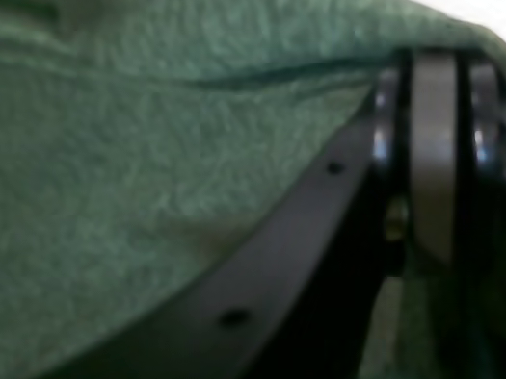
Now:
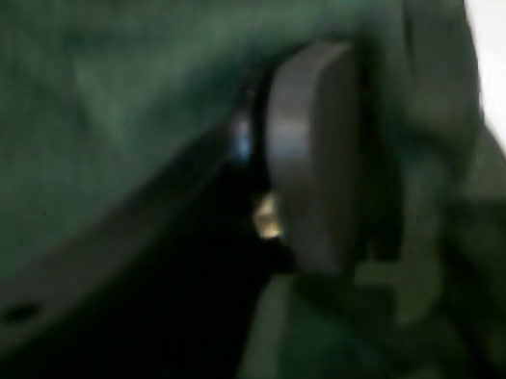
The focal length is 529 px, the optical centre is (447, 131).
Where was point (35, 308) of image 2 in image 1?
on the gripper
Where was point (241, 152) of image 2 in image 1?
on the gripper
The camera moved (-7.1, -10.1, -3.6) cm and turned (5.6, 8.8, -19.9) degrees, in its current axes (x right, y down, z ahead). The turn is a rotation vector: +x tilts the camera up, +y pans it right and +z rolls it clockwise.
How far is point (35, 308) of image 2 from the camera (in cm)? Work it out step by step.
Match in image 1: it moves with the camera, so can't triangulate
Depth by eye ~ 5.4 cm
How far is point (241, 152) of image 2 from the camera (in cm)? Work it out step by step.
Match in image 1: it moves with the camera, so can't triangulate
Depth by eye ~ 8.5 cm
